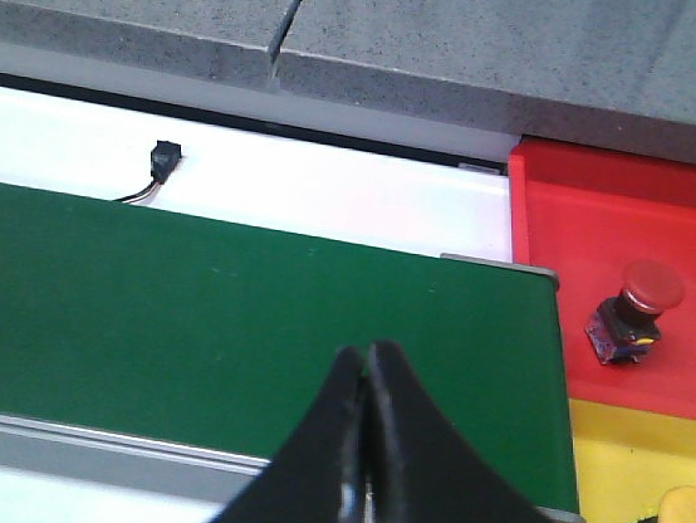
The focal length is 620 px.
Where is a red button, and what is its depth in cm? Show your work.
Pixel: (655, 283)
Endpoints: (623, 286), (682, 286)
Span in the image = 682 - 623 = 59 px
Real span ≈ 3.7 cm
Distance from the camera = focal length · real span / span in the image = 620 · 3.7 / 59 = 38.9 cm
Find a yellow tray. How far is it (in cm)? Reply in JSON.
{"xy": [635, 455], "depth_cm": 39.6}
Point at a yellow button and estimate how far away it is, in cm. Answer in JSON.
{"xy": [694, 514], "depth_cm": 29.7}
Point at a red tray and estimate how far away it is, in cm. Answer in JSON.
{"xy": [593, 210], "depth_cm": 55.4}
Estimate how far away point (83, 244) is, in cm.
37.6
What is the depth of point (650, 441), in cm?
39.5
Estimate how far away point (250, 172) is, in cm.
53.7
